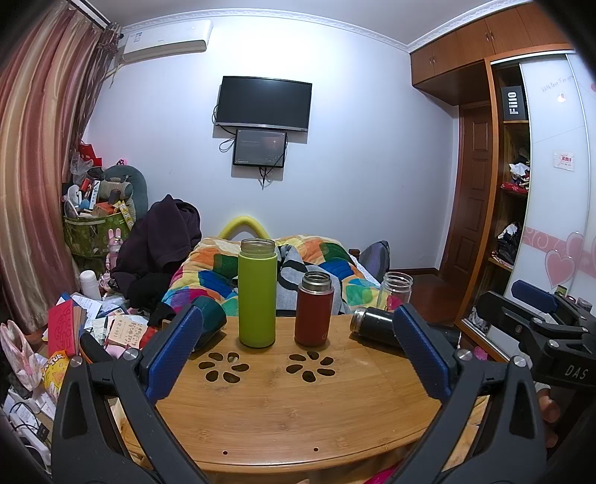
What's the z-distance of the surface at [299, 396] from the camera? 0.263 metres
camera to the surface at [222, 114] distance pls 1.550 metres
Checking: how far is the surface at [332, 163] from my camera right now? 1.896 metres
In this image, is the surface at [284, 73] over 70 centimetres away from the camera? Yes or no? yes
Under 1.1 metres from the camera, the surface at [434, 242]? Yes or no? no
